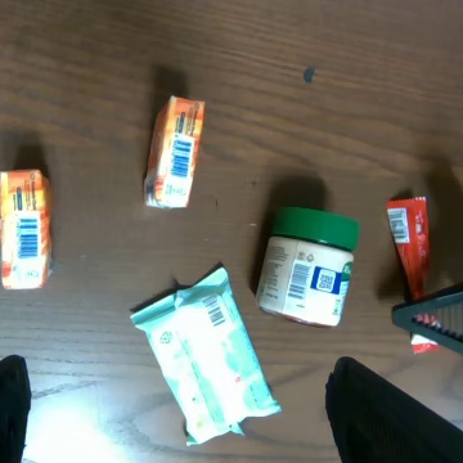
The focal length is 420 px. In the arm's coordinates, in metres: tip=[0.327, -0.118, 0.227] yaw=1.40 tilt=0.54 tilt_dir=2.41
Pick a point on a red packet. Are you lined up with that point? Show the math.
Red packet: pixel (405, 210)
Spot straight below the gripper: (80, 272)
Offset right in the image: about 0.298 m
Offset up in the image: about 0.054 m
Image right, in the arm's axes = (cos(yaw), sin(yaw)) = (cos(1.40), sin(1.40)) = (0.170, 0.985)
Image up, in the arm's axes = (-sin(yaw), cos(yaw)) = (-0.985, 0.170)
Move = offset right * image right + offset up * image up = 0.298 * (0.170, 0.985) + 0.054 * (-0.985, 0.170) = (-0.003, 0.303) m
Goal = tip + move = (0.327, -0.118) + (-0.003, 0.303) = (0.324, 0.185) m
Length of the move = sqrt((-0.003)^2 + 0.303^2) = 0.303 m
Lined up (within 0.02 m)? 0.303 >= 0.02, so no
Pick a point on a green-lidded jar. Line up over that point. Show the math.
Green-lidded jar: pixel (314, 239)
Spot straight below the gripper: (80, 272)
Offset right in the image: about 0.164 m
Offset up in the image: about 0.028 m
Image right, in the arm's axes = (cos(yaw), sin(yaw)) = (cos(1.40), sin(1.40)) = (0.170, 0.985)
Image up, in the arm's axes = (-sin(yaw), cos(yaw)) = (-0.985, 0.170)
Move = offset right * image right + offset up * image up = 0.164 * (0.170, 0.985) + 0.028 * (-0.985, 0.170) = (0.000, 0.166) m
Goal = tip + move = (0.327, -0.118) + (0.000, 0.166) = (0.327, 0.048) m
Length of the move = sqrt(0.000^2 + 0.166^2) = 0.166 m
Lined up before the move (within 0.02 m)? 0.166 >= 0.02, so no
